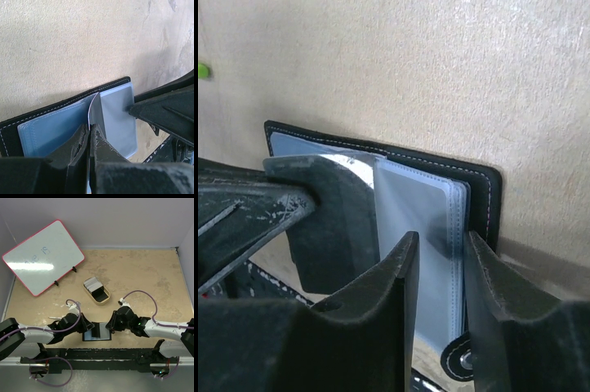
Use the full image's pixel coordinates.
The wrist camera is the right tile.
The green cap at (198, 70), left or right of the fingertips, and how much?
Left 16.3 centimeters

Depth reading at the sleeves at (455, 221)?
14.7 centimeters

How far forward must the end effector still travel before its fingertips draw even with the green cap at (198, 70)?
13.4 centimeters

